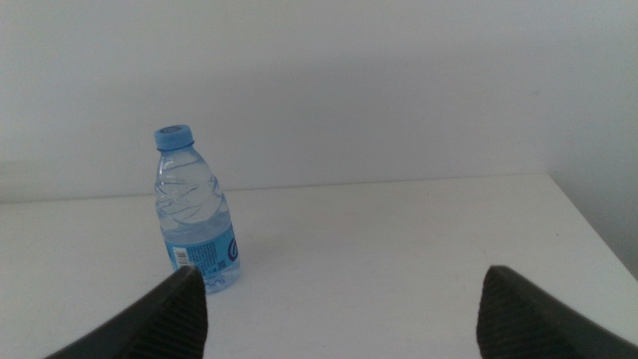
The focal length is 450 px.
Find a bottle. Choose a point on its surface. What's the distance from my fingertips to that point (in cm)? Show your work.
Where the fingertips would meet: pixel (343, 299), depth ≈ 11.9 cm
Bottle: pixel (193, 213), depth ≈ 40.9 cm
Forward = object depth - fingertip depth = 40.9 - 11.9 = 29.0 cm
Right of the fingertips ≈ -12.0 cm
Down from the fingertips ≈ 0.0 cm
Distance = √(forward² + right² + down²) = √(29.0² + (-12.0)² + 0.0²) = 31.4 cm
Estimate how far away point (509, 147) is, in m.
0.61
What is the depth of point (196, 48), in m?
0.59
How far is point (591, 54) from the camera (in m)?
0.54
